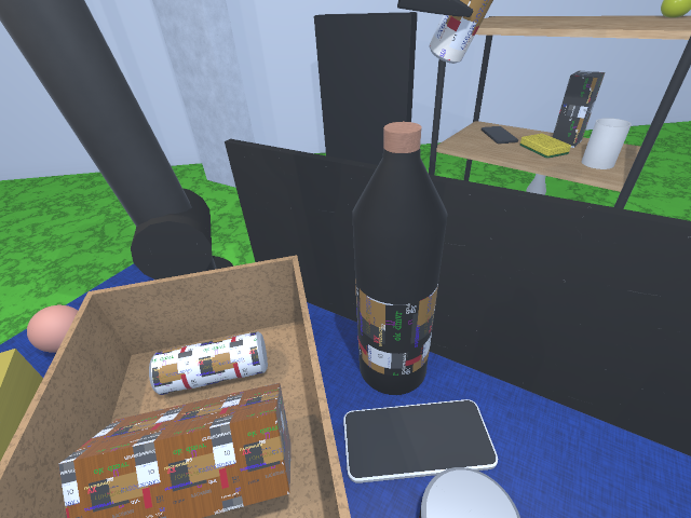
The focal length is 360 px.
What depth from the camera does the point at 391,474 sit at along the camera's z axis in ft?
1.201

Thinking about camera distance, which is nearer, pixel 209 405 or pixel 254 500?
pixel 254 500

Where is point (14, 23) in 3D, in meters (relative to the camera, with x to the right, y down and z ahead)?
(-0.311, -0.222, 0.340)

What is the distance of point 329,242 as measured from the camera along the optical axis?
32.11 inches

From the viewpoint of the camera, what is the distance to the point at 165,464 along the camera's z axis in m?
0.297

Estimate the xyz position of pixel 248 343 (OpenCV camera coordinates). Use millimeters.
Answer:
(-120, 106, 451)

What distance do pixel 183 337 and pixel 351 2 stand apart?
98.66 inches

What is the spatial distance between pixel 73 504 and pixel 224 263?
38.3 centimetres

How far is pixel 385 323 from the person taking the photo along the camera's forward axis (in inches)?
14.58

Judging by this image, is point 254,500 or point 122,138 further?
point 122,138

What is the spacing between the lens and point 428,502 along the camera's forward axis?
321mm

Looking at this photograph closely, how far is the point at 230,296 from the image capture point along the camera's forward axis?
1.612ft

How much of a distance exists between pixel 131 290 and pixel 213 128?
6.709ft

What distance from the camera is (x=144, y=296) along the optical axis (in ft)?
1.511

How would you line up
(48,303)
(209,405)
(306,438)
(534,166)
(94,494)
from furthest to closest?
1. (48,303)
2. (534,166)
3. (306,438)
4. (209,405)
5. (94,494)

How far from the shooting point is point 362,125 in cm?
179.7

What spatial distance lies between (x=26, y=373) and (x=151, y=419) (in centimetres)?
23.9
